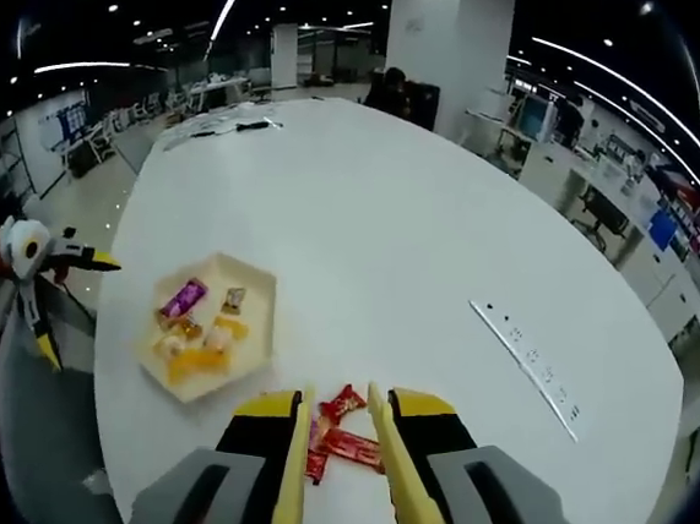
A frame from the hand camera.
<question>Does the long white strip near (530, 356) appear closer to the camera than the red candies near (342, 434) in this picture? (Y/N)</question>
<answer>N</answer>
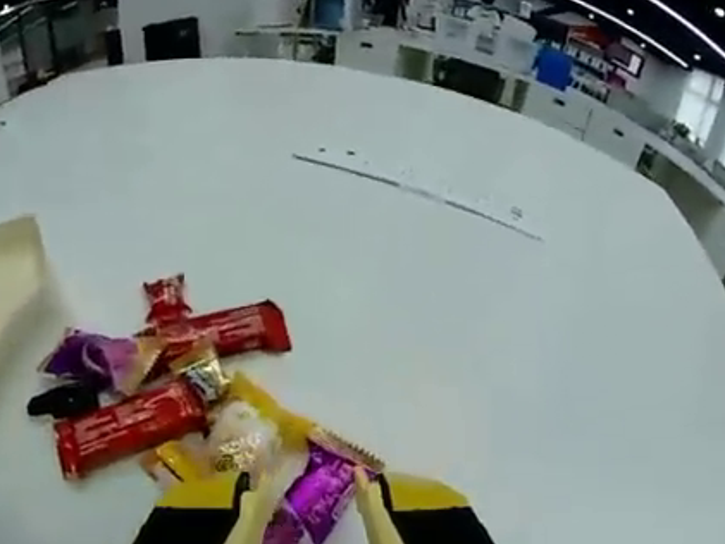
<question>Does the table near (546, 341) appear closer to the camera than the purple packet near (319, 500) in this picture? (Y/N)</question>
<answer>N</answer>
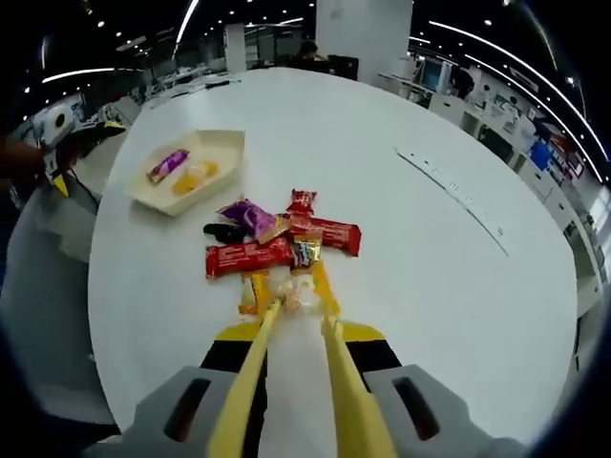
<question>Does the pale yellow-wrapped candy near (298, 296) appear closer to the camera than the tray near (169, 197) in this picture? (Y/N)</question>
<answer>Y</answer>
